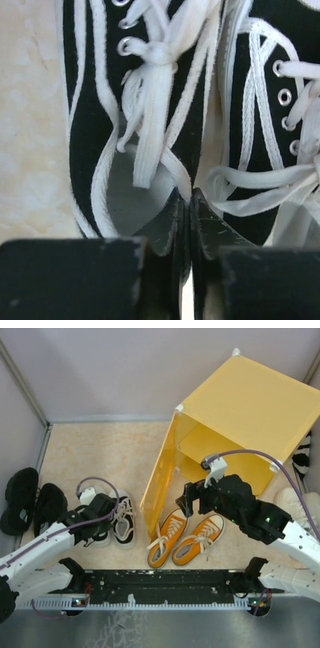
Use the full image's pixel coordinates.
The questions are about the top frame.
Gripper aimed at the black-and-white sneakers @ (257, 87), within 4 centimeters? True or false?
false
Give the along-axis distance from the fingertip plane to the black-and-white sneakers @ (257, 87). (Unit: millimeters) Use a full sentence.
Projected onto the approach axis, the distance from the fingertips to the black-and-white sneakers @ (257, 87) comes to 35 millimeters.
